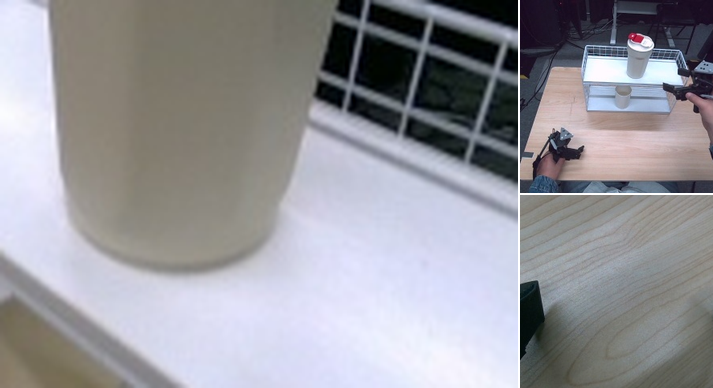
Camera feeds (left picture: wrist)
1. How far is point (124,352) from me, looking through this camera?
It's about 0.222 m away.
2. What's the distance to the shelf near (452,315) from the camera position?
Somewhere near 0.251 m.
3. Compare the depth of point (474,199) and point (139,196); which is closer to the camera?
That would be point (139,196).
